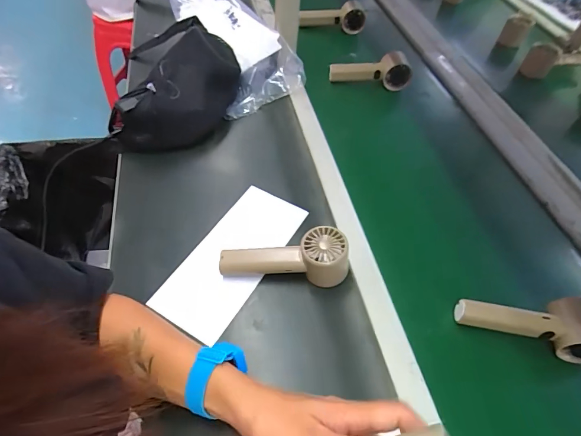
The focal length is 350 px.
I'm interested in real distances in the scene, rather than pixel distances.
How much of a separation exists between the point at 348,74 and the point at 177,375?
0.613m

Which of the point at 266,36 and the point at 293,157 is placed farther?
the point at 266,36

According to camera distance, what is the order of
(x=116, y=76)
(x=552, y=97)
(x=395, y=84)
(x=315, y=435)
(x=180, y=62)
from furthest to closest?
(x=116, y=76) → (x=552, y=97) → (x=395, y=84) → (x=180, y=62) → (x=315, y=435)

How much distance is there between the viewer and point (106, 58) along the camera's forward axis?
1.457 meters

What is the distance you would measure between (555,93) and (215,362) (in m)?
0.947

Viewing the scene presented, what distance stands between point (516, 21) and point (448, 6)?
0.261 metres

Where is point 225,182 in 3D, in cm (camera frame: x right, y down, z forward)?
(-10.3, -5.6, 55.3)

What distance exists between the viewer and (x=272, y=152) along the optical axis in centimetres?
57.9

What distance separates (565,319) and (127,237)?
552 mm

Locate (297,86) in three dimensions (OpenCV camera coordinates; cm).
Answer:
(1.3, -24.7, 65.6)

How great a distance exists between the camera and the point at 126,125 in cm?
55.2

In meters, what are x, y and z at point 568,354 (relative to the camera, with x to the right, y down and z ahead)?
(0.314, 0.154, 0.396)

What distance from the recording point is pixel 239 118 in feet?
2.056

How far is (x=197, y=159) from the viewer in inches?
22.80

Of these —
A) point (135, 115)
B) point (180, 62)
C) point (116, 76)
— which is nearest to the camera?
point (135, 115)

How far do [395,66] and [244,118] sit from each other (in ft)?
1.021

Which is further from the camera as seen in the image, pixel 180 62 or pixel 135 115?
pixel 180 62

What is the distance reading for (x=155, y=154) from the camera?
57.1cm

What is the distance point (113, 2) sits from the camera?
1.231 m

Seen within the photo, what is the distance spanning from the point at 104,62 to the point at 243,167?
1.295 metres

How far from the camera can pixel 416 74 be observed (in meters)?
0.732

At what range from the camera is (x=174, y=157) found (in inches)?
22.76
